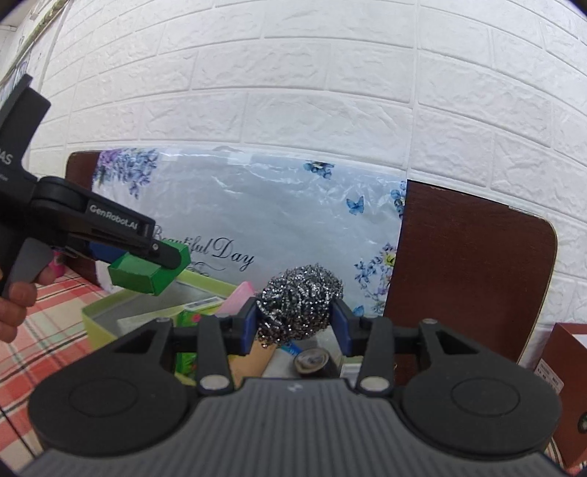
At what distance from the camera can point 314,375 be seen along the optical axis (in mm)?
186

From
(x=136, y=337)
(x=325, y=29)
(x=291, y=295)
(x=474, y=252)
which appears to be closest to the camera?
(x=136, y=337)

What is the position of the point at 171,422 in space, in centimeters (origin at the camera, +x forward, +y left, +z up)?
(4.1, 2.4, -3.6)

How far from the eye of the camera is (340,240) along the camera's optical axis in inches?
11.04

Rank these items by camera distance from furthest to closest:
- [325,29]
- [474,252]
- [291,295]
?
[325,29]
[474,252]
[291,295]

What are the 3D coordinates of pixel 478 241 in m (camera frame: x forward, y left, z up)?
(0.241, -0.193, -0.002)

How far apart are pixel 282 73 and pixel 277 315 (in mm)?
289

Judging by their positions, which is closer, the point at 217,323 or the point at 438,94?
the point at 217,323

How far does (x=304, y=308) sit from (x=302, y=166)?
18.8 centimetres

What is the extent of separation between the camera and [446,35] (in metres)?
0.223

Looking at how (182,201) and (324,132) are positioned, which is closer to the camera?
(324,132)

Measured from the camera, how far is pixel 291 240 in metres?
0.295

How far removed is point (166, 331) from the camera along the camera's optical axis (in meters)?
0.078

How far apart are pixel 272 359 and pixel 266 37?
375mm

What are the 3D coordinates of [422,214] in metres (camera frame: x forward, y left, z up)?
(0.255, -0.129, 0.025)

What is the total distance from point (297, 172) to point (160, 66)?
30.5cm

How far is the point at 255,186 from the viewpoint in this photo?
11.70 inches

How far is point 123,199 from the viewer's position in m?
0.358

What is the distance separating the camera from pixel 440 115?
250mm

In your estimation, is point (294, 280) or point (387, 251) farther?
point (387, 251)

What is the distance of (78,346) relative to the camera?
9.80 inches

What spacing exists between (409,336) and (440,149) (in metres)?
0.247

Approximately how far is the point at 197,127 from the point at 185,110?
39 millimetres
